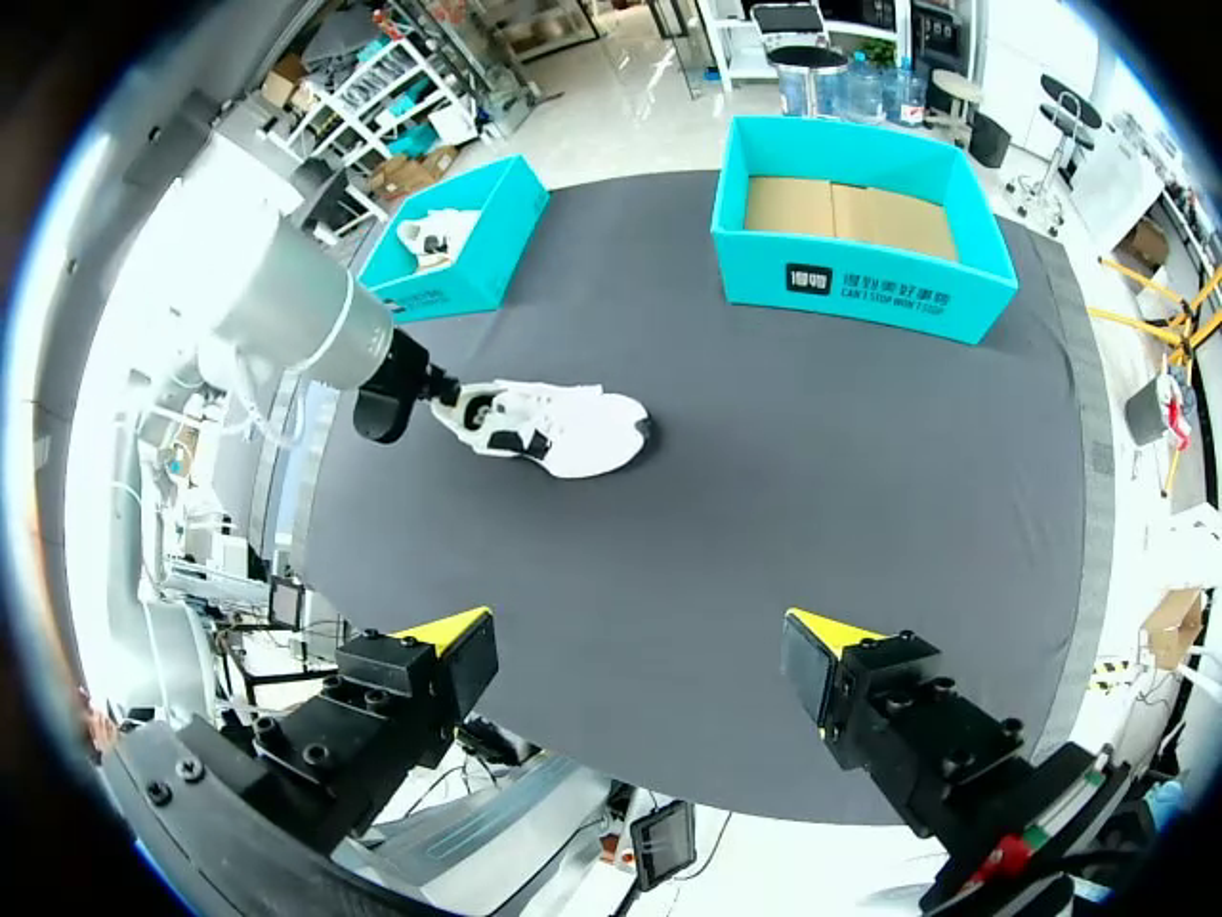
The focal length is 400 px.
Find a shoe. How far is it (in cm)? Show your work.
Position in the image: (579, 430)
Edges: (538, 463), (543, 385)
Span in the image = √((543 − 538)² + (463 − 385)²) = 78 px
Actual span ≈ 9.8 cm
Distance = focal length × actual span ÷ span in the image = 400 × 9.8 ÷ 78 = 50.3 cm
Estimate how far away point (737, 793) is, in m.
0.37
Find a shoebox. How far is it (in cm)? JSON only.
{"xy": [503, 190], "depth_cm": 55.9}
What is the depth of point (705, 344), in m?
0.51
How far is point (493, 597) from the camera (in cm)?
52.5
